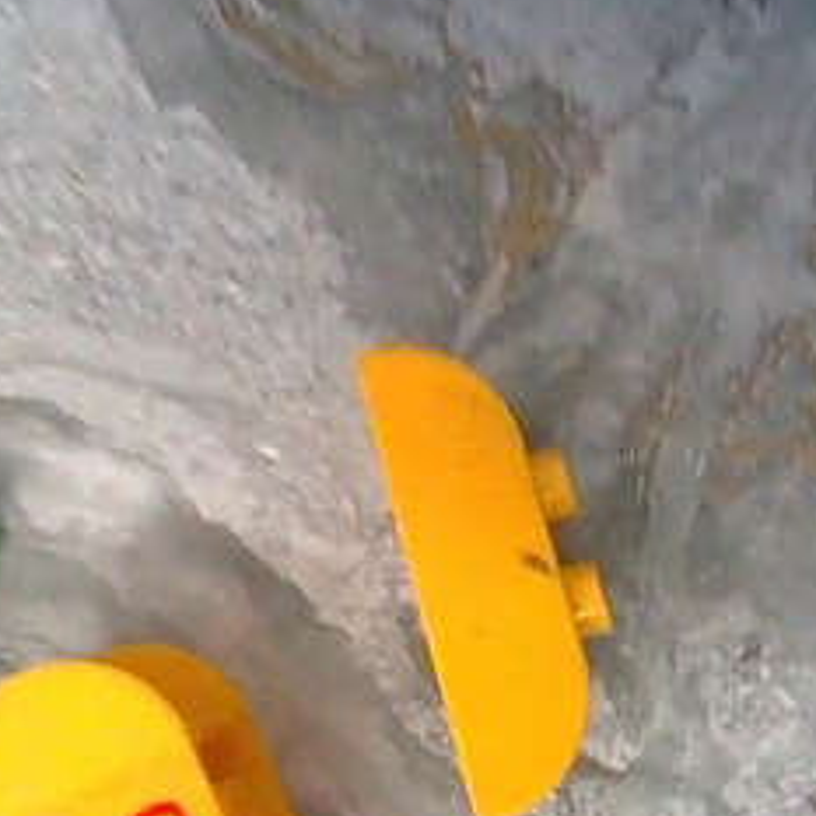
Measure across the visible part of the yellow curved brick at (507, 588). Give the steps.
Physical span ~ 5.7 cm
Edges: (445, 357), (560, 783)
Span in the image = sqrt((560 - 445)**2 + (783 - 357)**2) = 441 px
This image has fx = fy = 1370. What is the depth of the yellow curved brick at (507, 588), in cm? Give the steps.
Depth = focal length * physical span / span in the image = 1370 * 5.7 / 441 = 17.7 cm
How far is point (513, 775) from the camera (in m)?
0.17
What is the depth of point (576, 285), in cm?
21.5
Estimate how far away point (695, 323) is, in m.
0.21
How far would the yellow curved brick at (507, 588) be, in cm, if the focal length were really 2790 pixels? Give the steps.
Depth = focal length * physical span / span in the image = 2790 * 5.7 / 441 = 36.1 cm
